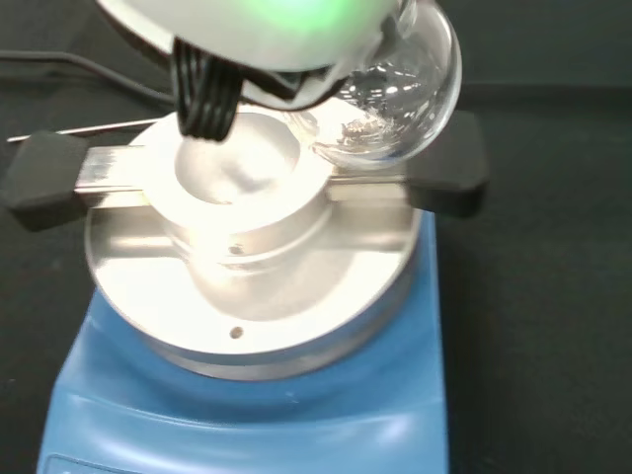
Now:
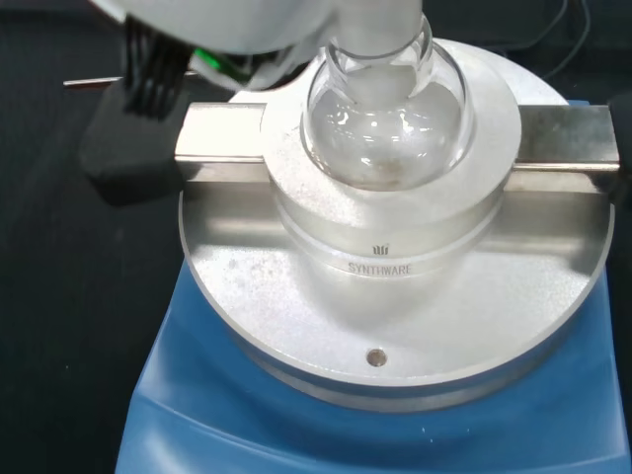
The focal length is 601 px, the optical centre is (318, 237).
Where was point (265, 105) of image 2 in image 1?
[152, 144]
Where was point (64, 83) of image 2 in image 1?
[8, 140]
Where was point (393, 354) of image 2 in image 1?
[249, 329]
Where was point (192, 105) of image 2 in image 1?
[91, 149]
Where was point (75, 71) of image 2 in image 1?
[23, 128]
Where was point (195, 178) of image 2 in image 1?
[94, 205]
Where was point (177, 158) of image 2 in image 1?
[77, 190]
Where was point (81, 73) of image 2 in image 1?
[28, 130]
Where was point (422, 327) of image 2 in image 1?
[273, 307]
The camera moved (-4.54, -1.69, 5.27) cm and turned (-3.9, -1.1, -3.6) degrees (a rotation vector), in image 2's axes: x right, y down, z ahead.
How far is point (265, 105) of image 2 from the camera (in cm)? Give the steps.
Same point in image 1: (152, 144)
Lens distortion: small
Corrected for the turn = (152, 144) rotated by (3.9, 1.1, 3.6) degrees = (170, 92)
Disparity in x = 170 - 265 = -95 px
Pixels from centre = 170 - 318 = -148 px
Depth = (focal length · move right - pixels from centre · move ahead) / disparity = (601 · (-4.54) - (-148) · 5.27) / (-95) = (-2728.54 - (-779.96)) / (-95) = -1948.58 / (-95) = 20.5 cm
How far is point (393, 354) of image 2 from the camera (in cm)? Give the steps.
Same point in image 1: (249, 329)
Lens distortion: small
Corrected for the turn = (249, 329) rotated by (3.9, 1.1, 3.6) degrees = (257, 283)
Disparity in x = 257 - 393 = -136 px
Pixels from centre = 257 - 318 = -61 px
Depth = (focal length · move right - pixels from centre · move ahead) / disparity = (601 · (-4.54) - (-61) · 5.27) / (-136) = (-2728.54 - (-321.47)) / (-136) = -2407.07 / (-136) = 17.7 cm
